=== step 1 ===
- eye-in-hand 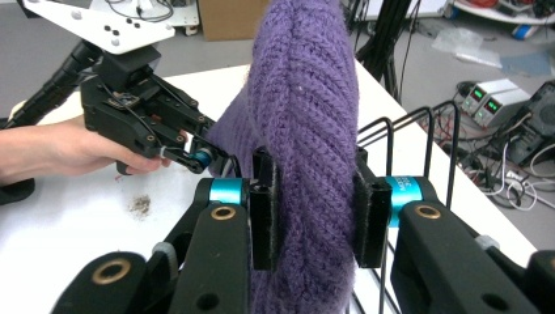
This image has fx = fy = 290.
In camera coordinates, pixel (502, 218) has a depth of 0.4 metres.
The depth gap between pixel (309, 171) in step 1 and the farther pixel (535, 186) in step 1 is 1.1 metres.
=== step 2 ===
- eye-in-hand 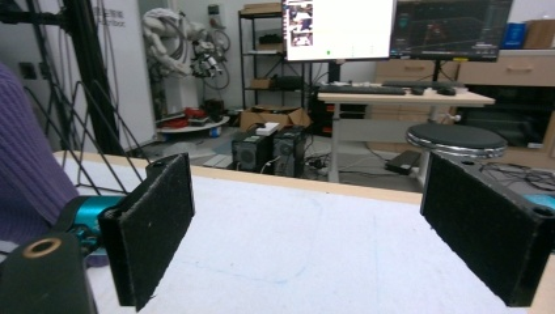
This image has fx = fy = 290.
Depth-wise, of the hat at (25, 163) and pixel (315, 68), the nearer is the hat at (25, 163).
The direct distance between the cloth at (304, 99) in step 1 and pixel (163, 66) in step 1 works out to 1.8 metres.
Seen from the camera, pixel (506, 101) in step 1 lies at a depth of 1.3 metres.
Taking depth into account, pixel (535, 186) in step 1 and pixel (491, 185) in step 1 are 0.2 metres apart.
